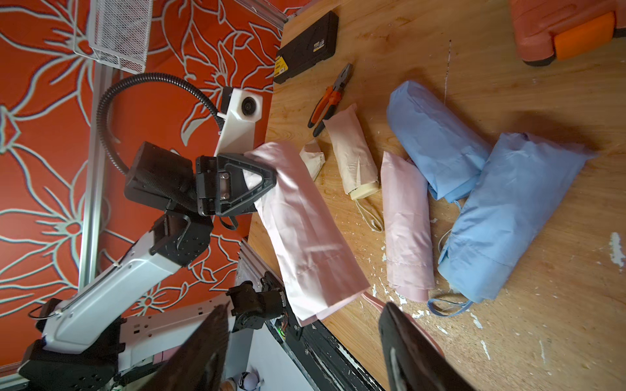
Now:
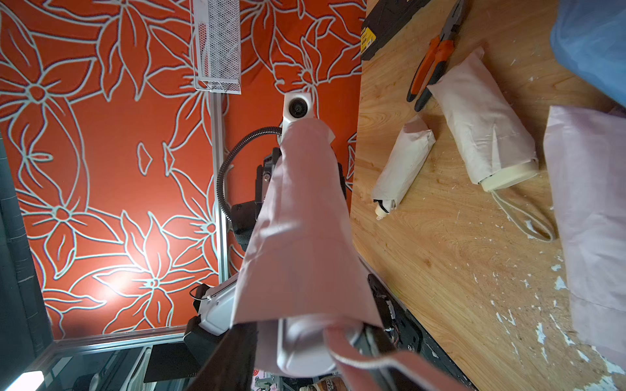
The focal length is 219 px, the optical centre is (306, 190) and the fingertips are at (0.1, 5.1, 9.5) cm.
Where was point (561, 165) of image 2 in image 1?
[386, 185]
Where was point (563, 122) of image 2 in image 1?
[388, 161]
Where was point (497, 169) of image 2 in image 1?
[358, 185]
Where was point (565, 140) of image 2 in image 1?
[389, 172]
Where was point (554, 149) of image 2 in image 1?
[384, 176]
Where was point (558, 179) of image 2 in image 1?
[385, 194]
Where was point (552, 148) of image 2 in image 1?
[383, 175]
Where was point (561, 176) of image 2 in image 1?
[386, 192]
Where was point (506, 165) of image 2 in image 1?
[363, 183]
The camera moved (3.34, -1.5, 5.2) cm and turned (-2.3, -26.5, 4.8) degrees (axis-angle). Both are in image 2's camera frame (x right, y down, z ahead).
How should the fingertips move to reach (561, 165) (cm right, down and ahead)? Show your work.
In image 1: (386, 185)
Lens distortion: small, but non-square pixels can throw off triangulation
Depth by eye ≈ 19.1 cm
Right of the camera = (x − centre x) × depth ÷ focal length = (561 − 306) × 19.1 ÷ 219 = 22.2 cm
Down from the camera = (y − centre y) × depth ÷ focal length = (165 − 190) × 19.1 ÷ 219 = -2.2 cm
Offset = (right, down, depth) − fingertips = (22.2, -2.2, 19.1) − (0.1, 5.1, 9.5) = (22.1, -7.3, 9.6) cm
Between the fingers? no
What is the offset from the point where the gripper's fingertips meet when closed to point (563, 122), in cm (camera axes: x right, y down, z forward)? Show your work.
In image 1: (388, 161)
Lens distortion: small
Without the rotation = (388, 161) rotated by (2.3, 26.5, -4.8) degrees = (538, 125)
Shift in x = 538 − 563 = -25 px
Pixels from centre = 538 − 306 = 232 px
Depth = (focal length × move right − pixels from centre × move ahead) ÷ shift = (219 × 3.34 − 232 × 5.2) ÷ (-25) = (731.46 − 1206.4) ÷ (-25) = -474.94 ÷ (-25) = 19.0 cm
Right of the camera ≈ 22.4 cm
Down from the camera ≈ -5.5 cm
Offset = (right, down, depth) − fingertips = (22.4, -5.5, 19.0) − (0.1, 5.1, 9.5) = (22.3, -10.6, 9.5) cm
Between the fingers? no
